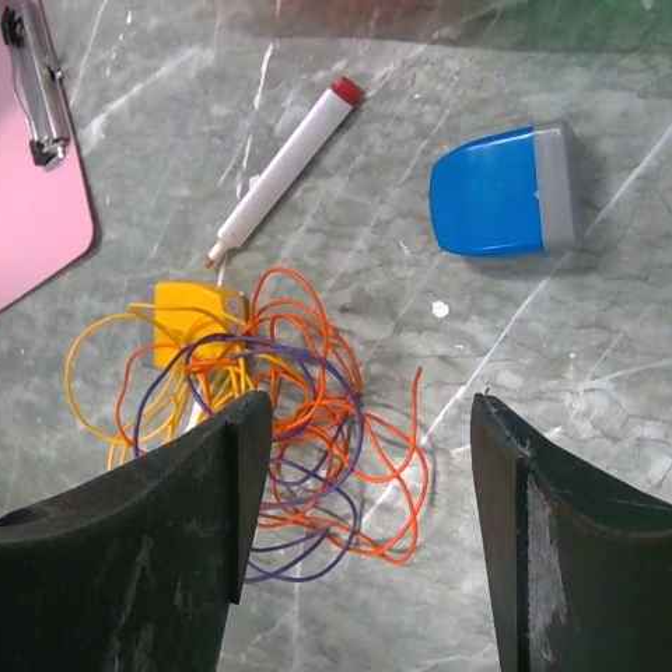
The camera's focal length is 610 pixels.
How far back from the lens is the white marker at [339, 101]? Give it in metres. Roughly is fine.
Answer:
0.26m
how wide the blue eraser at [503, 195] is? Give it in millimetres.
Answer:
53mm
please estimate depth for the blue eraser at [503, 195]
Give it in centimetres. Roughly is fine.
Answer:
21cm
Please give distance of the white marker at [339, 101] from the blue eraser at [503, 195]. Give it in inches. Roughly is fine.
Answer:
4in
